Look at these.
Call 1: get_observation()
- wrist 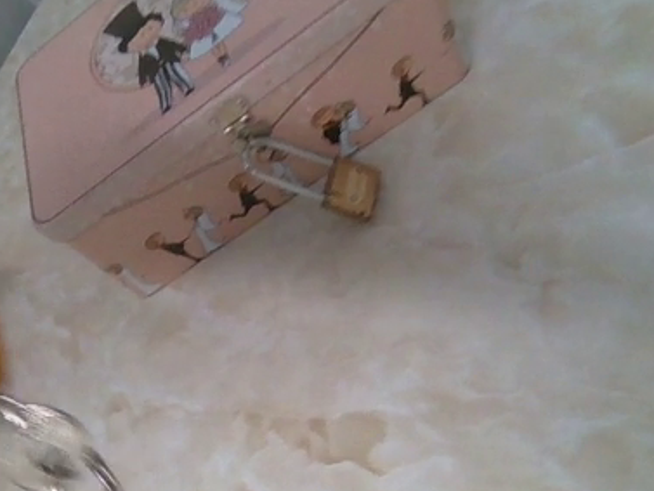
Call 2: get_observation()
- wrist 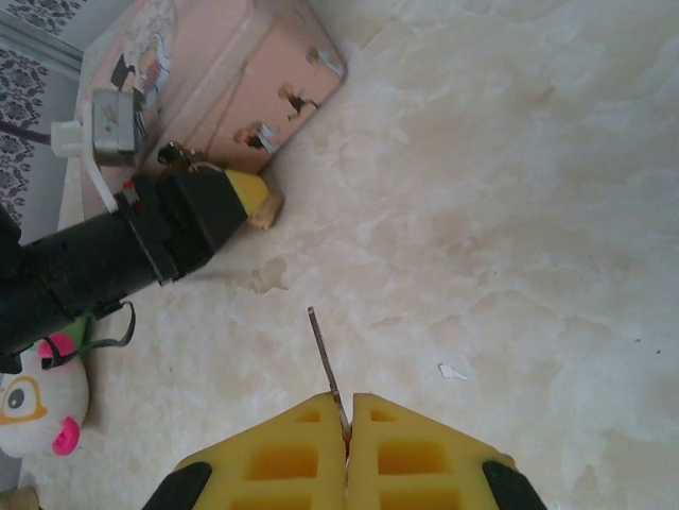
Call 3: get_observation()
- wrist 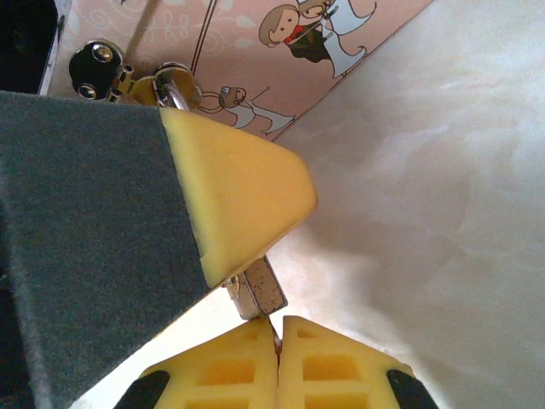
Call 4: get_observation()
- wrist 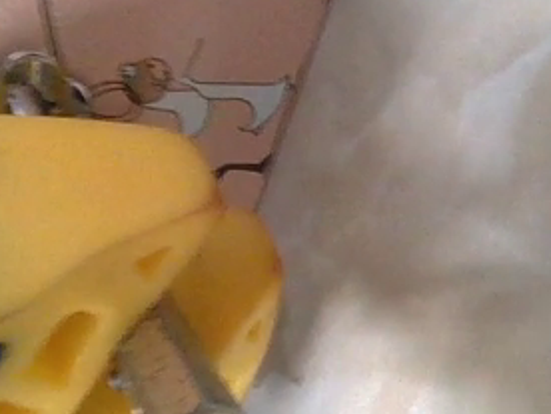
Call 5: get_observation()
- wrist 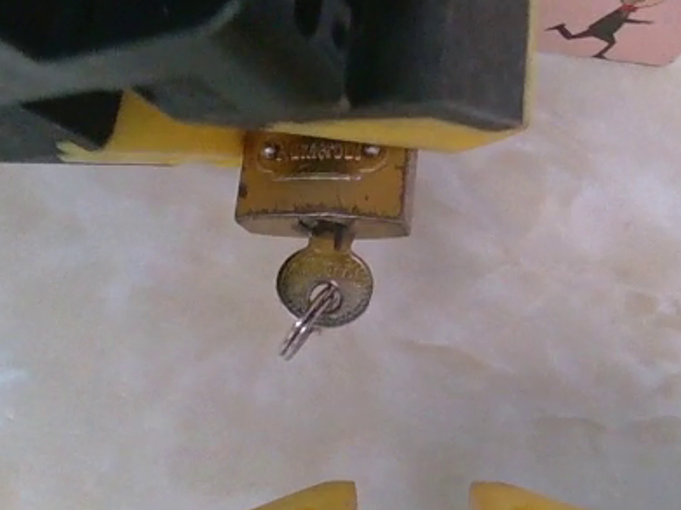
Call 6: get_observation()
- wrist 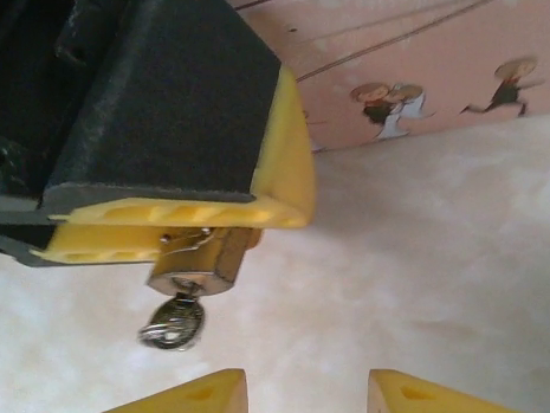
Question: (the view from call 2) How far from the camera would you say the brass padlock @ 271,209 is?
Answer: 326 millimeters

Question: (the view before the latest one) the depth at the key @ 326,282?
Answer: 119 millimeters

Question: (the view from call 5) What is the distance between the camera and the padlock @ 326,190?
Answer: 112 millimeters

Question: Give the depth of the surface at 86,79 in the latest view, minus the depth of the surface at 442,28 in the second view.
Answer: -171 millimeters

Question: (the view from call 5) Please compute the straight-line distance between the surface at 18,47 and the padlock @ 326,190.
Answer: 60 millimeters

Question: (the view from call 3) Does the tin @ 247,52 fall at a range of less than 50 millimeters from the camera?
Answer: no

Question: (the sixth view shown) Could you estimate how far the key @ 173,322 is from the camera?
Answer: 118 millimeters

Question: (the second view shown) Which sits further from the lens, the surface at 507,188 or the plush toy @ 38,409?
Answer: the plush toy @ 38,409

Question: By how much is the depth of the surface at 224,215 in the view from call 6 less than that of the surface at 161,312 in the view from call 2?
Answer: 313 millimeters

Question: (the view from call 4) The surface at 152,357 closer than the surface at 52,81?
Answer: yes

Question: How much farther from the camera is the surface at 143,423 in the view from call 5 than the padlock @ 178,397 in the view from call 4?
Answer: 54 millimeters

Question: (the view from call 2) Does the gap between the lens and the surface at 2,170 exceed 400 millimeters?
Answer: yes

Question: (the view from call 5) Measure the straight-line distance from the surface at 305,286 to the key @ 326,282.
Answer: 4 millimeters

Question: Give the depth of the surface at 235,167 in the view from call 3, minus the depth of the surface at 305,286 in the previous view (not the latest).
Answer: -48 millimeters

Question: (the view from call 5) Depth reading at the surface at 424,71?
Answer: 69 millimeters

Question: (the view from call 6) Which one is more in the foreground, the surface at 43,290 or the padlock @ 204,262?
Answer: the padlock @ 204,262

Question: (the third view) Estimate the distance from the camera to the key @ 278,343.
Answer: 75 millimeters

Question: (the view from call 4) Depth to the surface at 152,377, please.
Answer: 105 millimeters

